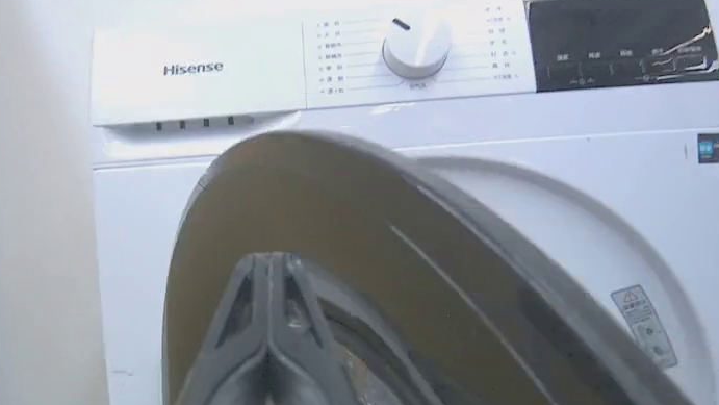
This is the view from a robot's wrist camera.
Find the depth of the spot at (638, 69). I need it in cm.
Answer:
Looks like 47.0 centimeters.
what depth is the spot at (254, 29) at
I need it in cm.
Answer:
Its depth is about 47.4 centimeters.
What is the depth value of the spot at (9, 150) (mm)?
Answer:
The depth is 959 millimeters.
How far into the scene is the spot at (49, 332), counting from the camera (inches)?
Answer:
About 37.8 inches.
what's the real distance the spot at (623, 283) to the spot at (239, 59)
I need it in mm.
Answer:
Best guess: 400 millimeters.
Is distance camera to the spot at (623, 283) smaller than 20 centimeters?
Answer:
no
